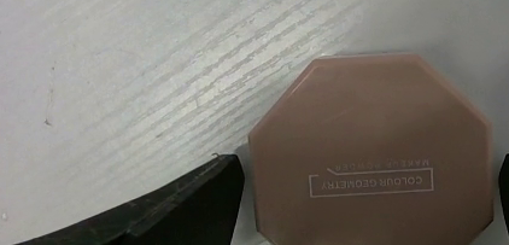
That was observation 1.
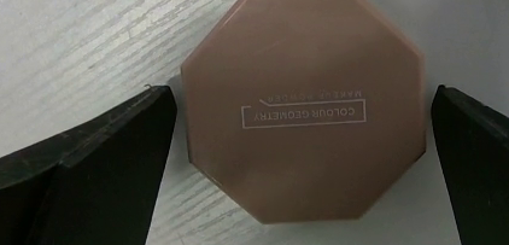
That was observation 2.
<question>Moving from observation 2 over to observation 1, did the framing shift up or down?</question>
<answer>up</answer>
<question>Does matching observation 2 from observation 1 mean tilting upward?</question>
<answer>no</answer>
